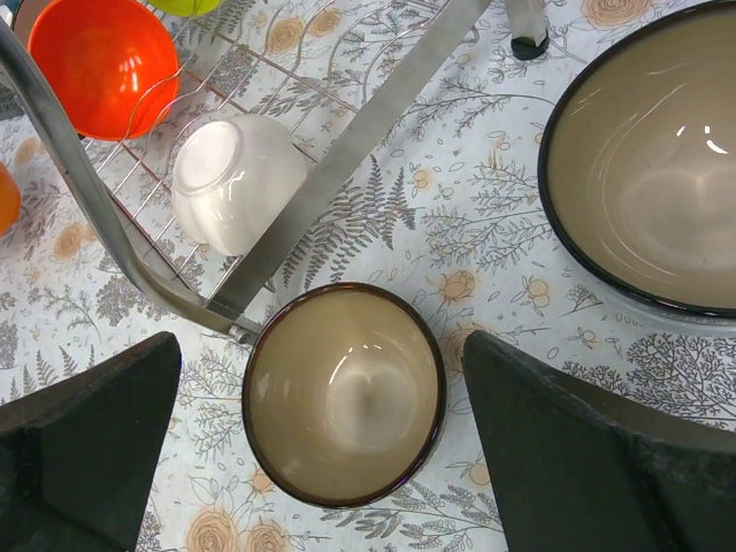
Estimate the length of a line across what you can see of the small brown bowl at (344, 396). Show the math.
Real size ≈ 11.1 cm
Edges: (343, 283), (343, 506)
Size in pixels = 506 - 283 = 223 px
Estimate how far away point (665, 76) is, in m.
0.20
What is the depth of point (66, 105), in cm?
39.8
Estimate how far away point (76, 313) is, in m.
0.45
